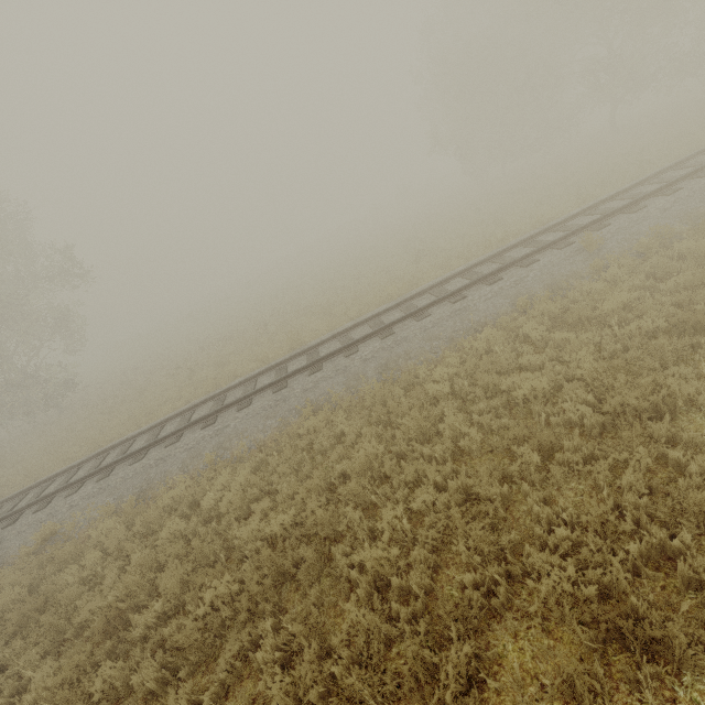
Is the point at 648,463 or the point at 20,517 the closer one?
the point at 648,463

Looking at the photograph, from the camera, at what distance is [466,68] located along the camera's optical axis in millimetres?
26500

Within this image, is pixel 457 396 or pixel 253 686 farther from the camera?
pixel 457 396

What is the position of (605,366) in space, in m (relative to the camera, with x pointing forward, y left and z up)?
(5.77, -4.14, -0.23)

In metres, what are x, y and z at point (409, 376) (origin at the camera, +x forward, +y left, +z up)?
(8.66, -1.39, -0.58)

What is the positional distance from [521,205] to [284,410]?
58.9 ft

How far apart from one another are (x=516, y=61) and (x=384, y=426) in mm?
30952

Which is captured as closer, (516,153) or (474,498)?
(474,498)

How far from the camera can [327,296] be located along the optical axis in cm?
2089

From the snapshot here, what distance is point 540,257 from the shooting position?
10.9 m

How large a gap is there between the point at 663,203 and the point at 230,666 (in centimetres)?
1502

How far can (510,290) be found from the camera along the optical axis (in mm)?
10156

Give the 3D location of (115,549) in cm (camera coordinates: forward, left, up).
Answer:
(779, 524, -434)

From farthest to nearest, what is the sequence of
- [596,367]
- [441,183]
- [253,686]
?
[441,183]
[596,367]
[253,686]

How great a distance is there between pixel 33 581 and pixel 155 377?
627 inches

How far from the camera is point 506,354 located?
7.74m

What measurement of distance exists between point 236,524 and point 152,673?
2265 mm

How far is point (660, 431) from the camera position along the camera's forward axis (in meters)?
4.81

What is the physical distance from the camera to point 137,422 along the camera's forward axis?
1530 cm

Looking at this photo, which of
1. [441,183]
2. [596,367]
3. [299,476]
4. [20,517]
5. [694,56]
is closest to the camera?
[596,367]

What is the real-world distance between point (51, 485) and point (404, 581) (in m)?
13.8

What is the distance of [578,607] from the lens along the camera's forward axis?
353 cm
